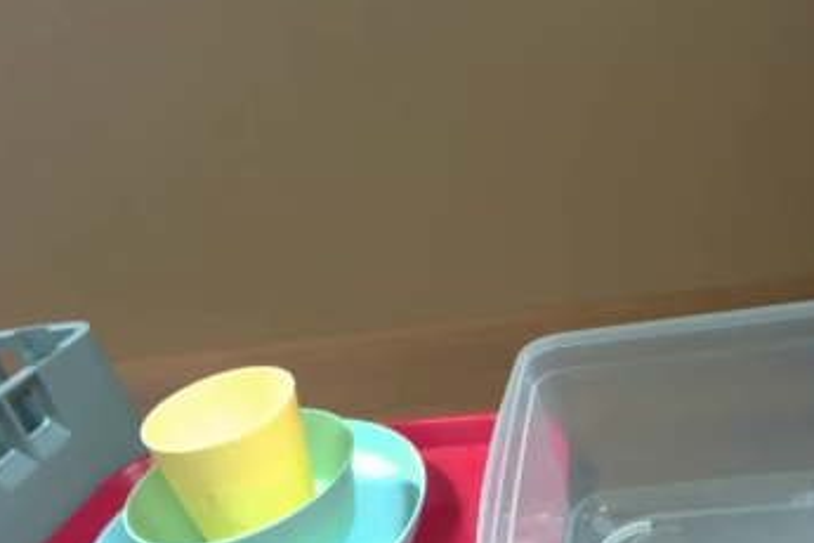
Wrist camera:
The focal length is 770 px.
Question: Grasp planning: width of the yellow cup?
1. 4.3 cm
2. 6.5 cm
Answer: 2. 6.5 cm

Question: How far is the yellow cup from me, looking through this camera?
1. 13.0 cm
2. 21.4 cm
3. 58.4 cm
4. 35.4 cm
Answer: 4. 35.4 cm

